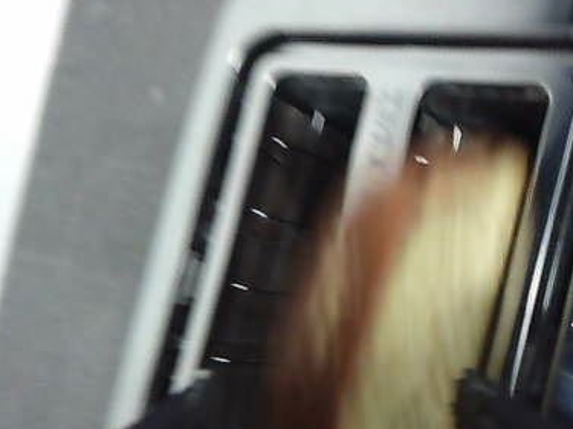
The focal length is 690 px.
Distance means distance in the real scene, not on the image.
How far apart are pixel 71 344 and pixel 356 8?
40.6 centimetres

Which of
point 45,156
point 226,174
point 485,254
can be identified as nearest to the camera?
point 485,254

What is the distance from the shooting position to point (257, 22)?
0.246m

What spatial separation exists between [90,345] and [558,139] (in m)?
0.434

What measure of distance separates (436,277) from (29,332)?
1.566 feet

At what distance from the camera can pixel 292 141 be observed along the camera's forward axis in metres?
0.248

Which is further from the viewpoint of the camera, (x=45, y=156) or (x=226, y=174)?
(x=45, y=156)

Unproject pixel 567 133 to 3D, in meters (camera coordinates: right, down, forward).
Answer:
(0.070, -0.020, 0.170)

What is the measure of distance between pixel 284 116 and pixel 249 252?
49mm

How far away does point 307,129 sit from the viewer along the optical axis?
9.84 inches

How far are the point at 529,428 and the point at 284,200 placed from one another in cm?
15.8

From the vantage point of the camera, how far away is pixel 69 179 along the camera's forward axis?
0.568m

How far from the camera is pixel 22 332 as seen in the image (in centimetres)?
57.8

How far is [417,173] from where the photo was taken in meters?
0.179

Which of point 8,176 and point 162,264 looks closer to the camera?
point 162,264

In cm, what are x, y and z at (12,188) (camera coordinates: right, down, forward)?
(-21.7, -2.0, 57.6)

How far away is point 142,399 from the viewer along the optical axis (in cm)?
24.0

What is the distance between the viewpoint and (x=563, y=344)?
16.0cm

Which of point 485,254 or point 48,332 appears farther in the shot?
point 48,332

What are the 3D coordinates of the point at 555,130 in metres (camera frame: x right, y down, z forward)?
(0.068, -0.021, 0.172)

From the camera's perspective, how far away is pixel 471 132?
19.6 centimetres

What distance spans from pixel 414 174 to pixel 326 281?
3.7 cm

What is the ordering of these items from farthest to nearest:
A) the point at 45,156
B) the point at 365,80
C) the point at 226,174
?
the point at 45,156 → the point at 226,174 → the point at 365,80
